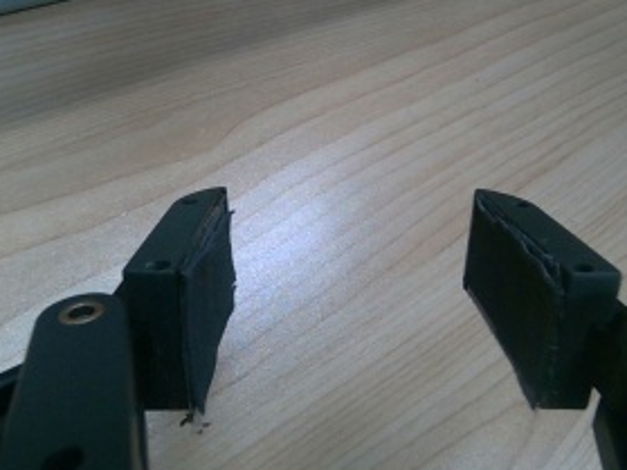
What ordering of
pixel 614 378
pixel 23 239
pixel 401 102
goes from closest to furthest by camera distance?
1. pixel 614 378
2. pixel 23 239
3. pixel 401 102

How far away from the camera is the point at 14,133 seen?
146mm

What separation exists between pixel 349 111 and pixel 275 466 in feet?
0.402

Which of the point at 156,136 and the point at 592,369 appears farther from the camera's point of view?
the point at 156,136

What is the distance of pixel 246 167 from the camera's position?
0.161 m

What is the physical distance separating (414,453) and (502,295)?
2.51 inches

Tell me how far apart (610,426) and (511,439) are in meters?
0.080

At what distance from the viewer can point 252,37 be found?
0.613ft

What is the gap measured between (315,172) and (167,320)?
0.324 ft

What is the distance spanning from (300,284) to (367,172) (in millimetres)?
50

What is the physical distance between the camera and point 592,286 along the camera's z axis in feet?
0.240

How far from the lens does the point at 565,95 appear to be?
0.219m

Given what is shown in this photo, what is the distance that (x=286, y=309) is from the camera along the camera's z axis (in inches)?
5.62

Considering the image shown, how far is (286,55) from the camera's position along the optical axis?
0.614 ft

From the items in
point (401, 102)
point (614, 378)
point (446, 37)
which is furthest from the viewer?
point (446, 37)

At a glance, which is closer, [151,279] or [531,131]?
[151,279]

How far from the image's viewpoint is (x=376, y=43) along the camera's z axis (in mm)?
202

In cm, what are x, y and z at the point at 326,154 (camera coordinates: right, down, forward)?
(0.5, -2.8, 17.1)

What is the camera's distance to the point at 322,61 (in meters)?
0.190

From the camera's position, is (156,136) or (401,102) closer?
(156,136)

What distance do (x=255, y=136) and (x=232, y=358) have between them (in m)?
0.075

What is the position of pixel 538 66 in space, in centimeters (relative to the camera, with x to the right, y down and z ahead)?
(10.4, -7.8, 22.4)

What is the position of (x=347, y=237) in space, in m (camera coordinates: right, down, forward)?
(0.011, 0.001, 0.159)
